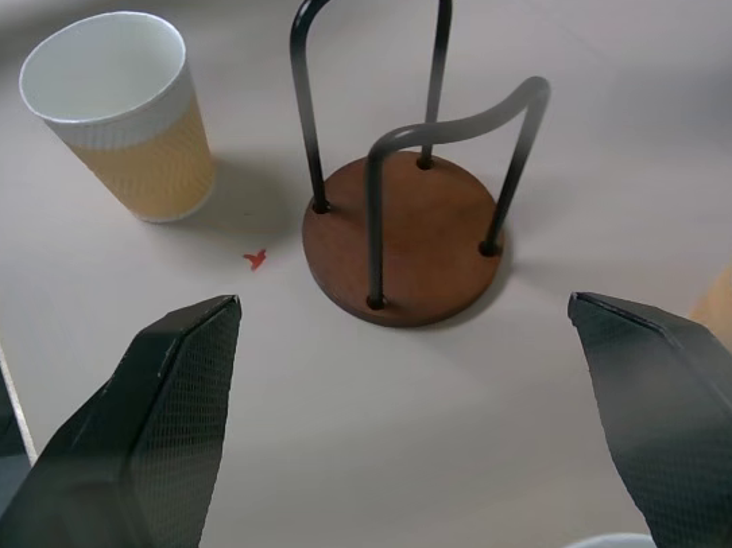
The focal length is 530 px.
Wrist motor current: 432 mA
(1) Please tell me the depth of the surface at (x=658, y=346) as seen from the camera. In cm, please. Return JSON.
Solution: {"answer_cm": 8}
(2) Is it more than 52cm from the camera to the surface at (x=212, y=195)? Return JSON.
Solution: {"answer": false}
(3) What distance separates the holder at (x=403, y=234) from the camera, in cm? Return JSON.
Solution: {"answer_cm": 28}
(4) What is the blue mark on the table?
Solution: The mark is red, not blue.
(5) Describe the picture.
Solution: Two dark gripper fingers reach over a pale table holding a paper cup and a round brown wooden base with bent black metal rods.
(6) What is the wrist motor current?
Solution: 432 mA
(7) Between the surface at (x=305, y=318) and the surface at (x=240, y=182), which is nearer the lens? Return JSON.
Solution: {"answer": "surface at (x=305, y=318)"}
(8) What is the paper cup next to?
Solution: The paper cup is next to the round wooden base with black metal rods.
